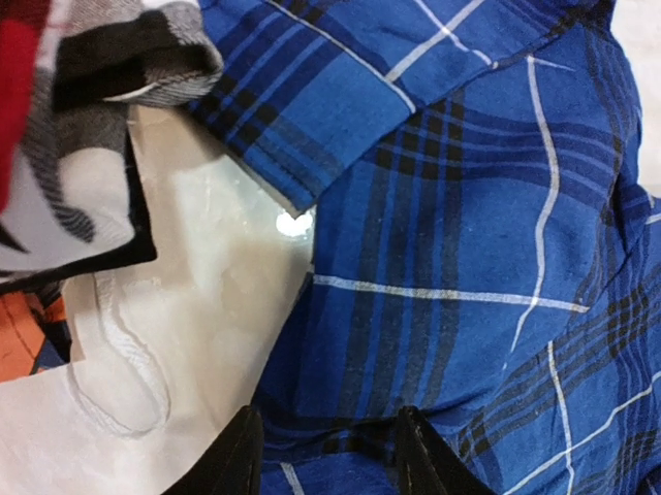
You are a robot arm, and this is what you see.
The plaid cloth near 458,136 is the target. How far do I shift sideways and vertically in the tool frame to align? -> 5.1 cm to the right, 7.1 cm up.
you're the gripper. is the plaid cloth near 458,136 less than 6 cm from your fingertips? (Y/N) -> N.
